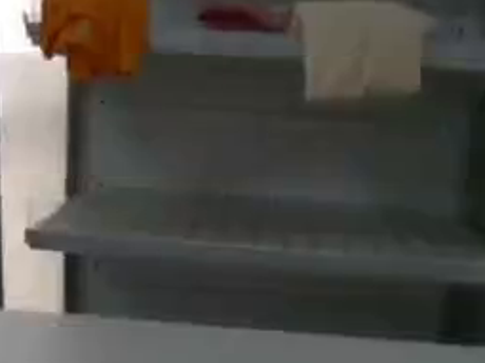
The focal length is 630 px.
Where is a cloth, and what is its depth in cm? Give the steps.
Location: (97, 16)
Opposite edges: (42, 32), (149, 32)
Size in the image = 149 - 42 = 107 px
True size: about 18.3 cm
Distance from the camera = focal length * true size / size in the image = 630 * 18.3 / 107 = 107.7 cm
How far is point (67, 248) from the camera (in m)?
1.154
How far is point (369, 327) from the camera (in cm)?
152.6
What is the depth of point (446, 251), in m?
1.170
